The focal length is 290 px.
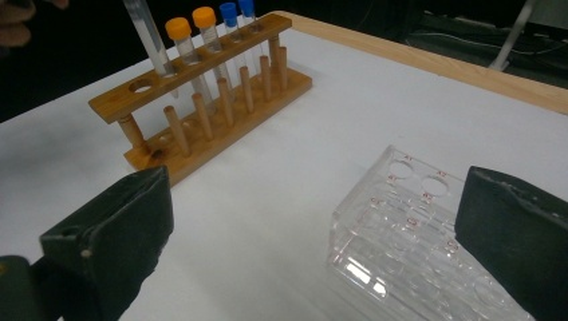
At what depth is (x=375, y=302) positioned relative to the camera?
0.689 ft

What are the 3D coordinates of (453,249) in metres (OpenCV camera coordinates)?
(0.096, 0.051, 0.163)

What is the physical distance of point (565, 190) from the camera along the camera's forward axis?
0.867ft

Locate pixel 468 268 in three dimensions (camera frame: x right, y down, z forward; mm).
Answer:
(100, 58, 156)

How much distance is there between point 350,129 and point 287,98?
8.8 cm

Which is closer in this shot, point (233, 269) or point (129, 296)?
point (129, 296)

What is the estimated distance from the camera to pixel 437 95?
1.221 ft

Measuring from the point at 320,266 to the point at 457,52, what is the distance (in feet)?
6.040

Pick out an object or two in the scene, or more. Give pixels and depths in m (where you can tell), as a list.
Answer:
- wooden rack (201, 86): 0.307 m
- clear plastic rack (414, 234)

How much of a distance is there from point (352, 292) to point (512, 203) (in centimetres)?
17.2

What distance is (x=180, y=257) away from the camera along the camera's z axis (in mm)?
242

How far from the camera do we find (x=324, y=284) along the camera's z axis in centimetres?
22.1

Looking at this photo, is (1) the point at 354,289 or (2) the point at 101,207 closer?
(2) the point at 101,207

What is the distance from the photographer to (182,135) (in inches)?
11.20

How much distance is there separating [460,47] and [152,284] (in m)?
1.985

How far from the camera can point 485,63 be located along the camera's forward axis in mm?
1543

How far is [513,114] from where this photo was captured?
34.0 centimetres

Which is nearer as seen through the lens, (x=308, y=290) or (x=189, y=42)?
(x=308, y=290)
